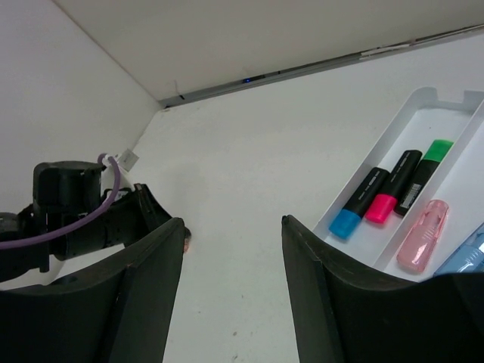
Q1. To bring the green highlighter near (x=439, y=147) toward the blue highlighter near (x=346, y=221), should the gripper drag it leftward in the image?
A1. yes

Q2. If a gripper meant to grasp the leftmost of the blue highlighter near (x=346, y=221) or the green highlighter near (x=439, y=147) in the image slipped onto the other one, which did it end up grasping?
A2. the green highlighter

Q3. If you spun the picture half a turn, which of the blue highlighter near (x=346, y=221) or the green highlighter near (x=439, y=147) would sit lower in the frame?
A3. the green highlighter

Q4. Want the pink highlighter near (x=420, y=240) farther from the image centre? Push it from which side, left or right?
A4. left

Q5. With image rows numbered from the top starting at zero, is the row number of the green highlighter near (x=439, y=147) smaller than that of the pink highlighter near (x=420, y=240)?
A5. yes

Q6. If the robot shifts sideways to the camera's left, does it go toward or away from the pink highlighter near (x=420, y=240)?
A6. away from

